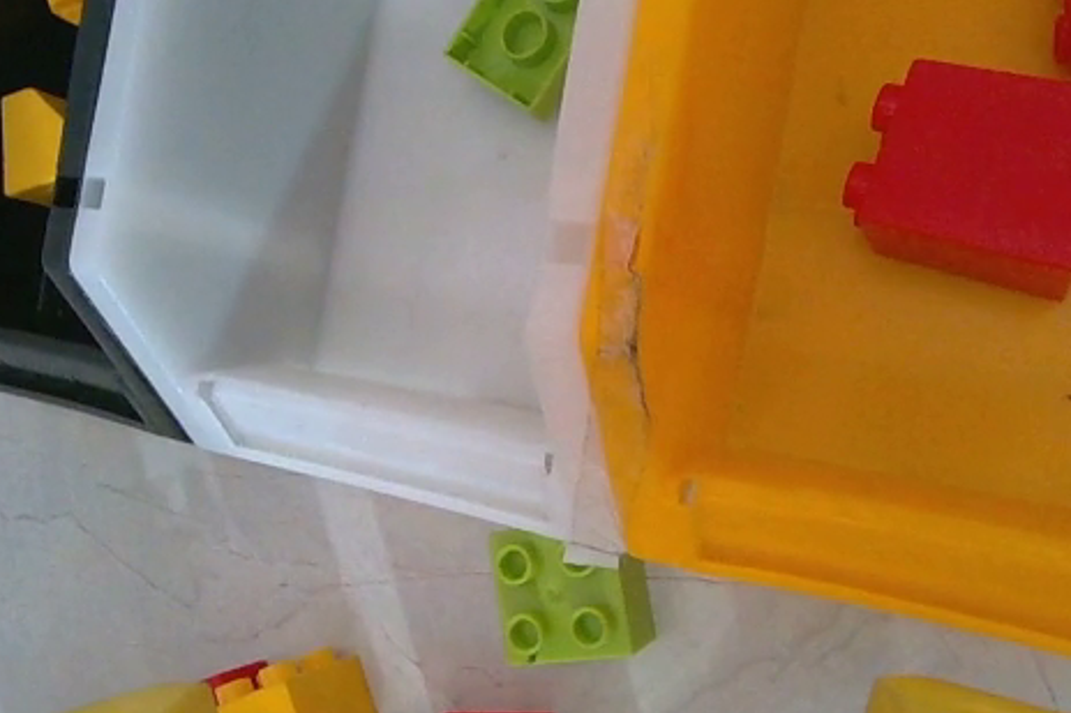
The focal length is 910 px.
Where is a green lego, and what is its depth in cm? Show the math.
Location: (571, 598)
Endpoints: (499, 600), (646, 587)
Span in pixels = sqrt((646 - 499)**2 + (600 - 587)**2) = 148 px
Actual span ~ 3.5 cm
Depth = focal length * actual span / span in pixels = 910 * 3.5 / 148 = 21.5 cm
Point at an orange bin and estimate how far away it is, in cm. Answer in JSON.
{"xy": [908, 522], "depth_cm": 15.5}
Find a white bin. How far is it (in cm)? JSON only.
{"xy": [326, 407], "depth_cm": 20.8}
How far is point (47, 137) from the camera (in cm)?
26.9
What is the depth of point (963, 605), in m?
0.158
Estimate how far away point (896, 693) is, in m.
0.085
